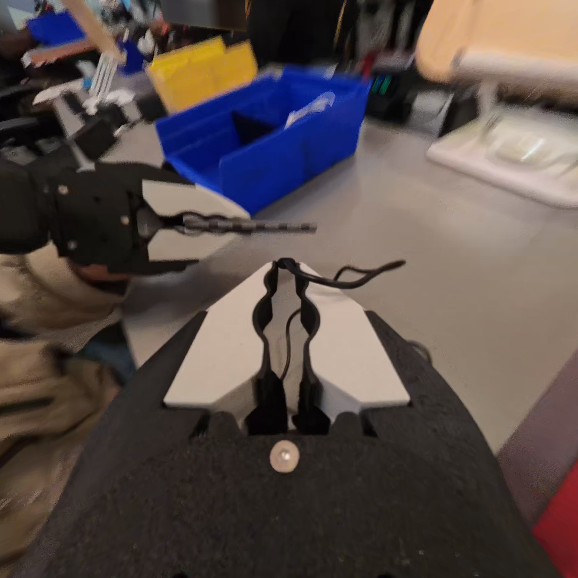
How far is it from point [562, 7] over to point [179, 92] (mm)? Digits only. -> 816
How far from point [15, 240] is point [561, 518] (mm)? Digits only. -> 330
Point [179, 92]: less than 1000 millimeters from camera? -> Yes.
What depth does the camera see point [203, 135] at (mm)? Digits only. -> 445
